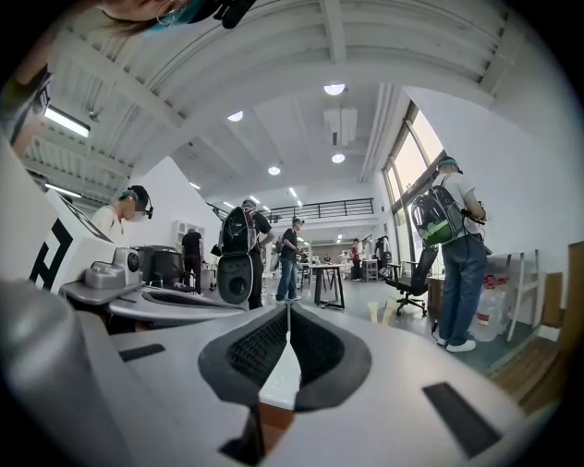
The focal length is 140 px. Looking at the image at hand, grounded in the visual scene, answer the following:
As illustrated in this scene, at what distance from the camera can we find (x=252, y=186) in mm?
7408

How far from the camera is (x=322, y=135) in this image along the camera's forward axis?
15.299 ft

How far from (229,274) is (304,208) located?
240.04 inches

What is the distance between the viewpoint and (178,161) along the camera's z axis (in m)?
5.34

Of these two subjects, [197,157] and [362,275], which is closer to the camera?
[362,275]

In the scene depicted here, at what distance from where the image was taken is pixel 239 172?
7.01 metres

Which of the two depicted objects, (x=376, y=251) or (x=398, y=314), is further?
(x=376, y=251)

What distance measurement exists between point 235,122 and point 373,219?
6.94 metres

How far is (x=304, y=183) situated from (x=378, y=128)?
163.68 inches

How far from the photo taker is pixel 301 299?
276.3cm

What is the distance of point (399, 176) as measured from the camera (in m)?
3.86

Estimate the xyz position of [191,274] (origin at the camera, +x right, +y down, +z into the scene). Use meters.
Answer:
(-1.533, 0.623, 1.807)

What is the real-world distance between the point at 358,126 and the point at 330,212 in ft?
12.39

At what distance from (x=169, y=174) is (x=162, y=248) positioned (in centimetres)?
240.5

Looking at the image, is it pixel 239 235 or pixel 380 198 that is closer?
pixel 239 235

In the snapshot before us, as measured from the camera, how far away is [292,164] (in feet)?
21.46

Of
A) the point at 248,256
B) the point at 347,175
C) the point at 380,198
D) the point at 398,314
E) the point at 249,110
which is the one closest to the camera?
the point at 248,256

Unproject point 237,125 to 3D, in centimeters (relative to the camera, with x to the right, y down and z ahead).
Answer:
(-208.8, -417.3, 436.0)

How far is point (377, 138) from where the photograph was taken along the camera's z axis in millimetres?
3671

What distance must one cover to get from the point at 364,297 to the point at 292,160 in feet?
20.55

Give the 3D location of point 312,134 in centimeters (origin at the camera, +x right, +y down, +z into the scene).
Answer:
(80.1, -382.3, 469.1)

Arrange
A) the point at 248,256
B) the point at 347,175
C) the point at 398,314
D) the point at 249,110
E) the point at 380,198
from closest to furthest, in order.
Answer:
the point at 248,256 < the point at 398,314 < the point at 249,110 < the point at 380,198 < the point at 347,175

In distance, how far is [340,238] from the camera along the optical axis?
6.73 meters
